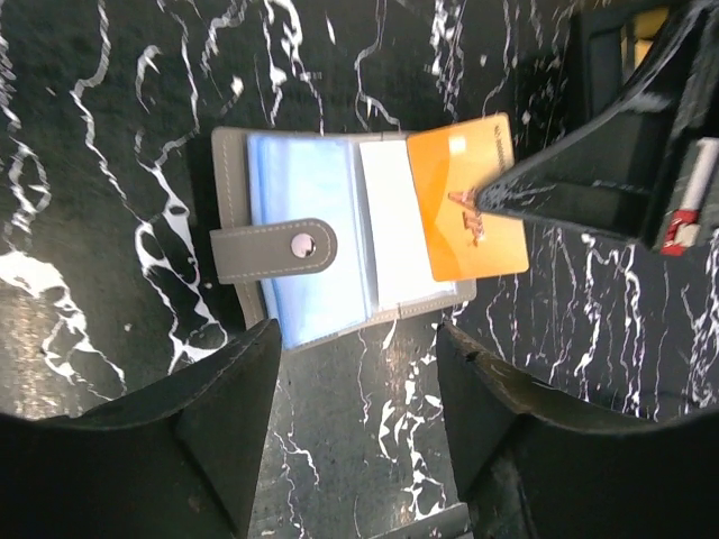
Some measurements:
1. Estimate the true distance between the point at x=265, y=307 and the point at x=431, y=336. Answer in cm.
They're about 11.4 centimetres apart.
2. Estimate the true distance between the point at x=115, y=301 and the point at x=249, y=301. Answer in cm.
They're about 5.8 centimetres apart.
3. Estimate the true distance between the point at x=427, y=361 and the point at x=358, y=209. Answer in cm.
They're about 10.5 centimetres apart.
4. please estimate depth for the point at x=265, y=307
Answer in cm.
20.3 centimetres, roughly.
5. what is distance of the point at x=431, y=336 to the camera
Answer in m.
Roughly 0.272 metres from the viewpoint.
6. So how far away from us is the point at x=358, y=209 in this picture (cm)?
Roughly 23.1 centimetres from the viewpoint.
